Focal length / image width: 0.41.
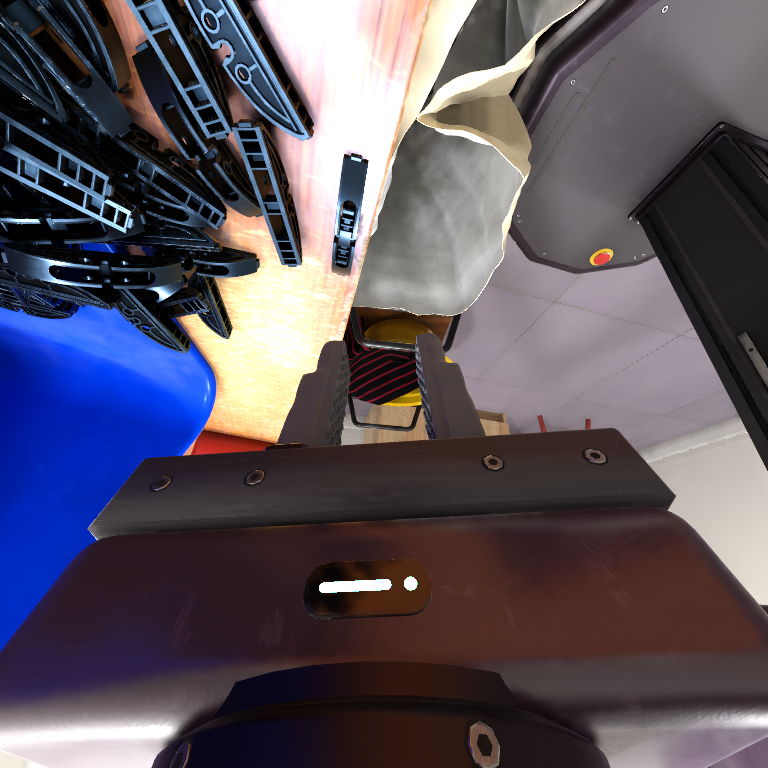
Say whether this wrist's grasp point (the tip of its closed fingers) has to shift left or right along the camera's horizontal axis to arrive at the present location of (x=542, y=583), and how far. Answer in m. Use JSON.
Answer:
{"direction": "right", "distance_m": 0.024}

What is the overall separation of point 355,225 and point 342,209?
0.069 feet

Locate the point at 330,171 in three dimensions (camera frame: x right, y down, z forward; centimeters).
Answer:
(-3.5, -14.1, 22.5)

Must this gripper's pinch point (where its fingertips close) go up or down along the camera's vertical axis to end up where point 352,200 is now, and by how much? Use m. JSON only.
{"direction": "up", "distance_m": 0.107}

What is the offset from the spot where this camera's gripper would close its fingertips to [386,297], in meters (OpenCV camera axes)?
(0.005, -0.111, 0.324)

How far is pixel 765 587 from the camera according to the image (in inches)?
68.56

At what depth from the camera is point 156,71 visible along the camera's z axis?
175mm

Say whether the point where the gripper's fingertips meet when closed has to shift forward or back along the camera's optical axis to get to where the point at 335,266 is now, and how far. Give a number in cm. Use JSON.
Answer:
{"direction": "forward", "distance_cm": 10.7}

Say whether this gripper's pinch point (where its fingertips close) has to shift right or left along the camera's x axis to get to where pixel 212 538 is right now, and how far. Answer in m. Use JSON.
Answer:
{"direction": "left", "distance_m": 0.030}

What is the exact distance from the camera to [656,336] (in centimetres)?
141.9

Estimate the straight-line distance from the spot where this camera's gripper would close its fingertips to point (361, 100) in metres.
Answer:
0.149

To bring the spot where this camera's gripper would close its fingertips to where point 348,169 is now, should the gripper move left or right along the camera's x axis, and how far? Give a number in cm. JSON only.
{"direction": "left", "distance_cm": 2.2}

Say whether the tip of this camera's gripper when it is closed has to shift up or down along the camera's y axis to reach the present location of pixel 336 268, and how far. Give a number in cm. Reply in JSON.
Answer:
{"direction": "up", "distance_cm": 8.0}

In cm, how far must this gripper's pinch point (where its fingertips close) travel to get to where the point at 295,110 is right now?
14.4

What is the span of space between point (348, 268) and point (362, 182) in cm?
6.6

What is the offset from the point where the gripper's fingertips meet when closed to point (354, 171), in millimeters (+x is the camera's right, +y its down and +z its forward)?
(-18, -121, 52)

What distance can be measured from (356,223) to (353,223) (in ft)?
0.061

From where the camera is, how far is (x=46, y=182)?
0.195 metres

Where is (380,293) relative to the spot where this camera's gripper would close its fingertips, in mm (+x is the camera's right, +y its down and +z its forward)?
(-4, -117, 327)

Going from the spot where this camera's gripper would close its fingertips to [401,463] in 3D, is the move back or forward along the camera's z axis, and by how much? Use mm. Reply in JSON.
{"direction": "back", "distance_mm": 91}
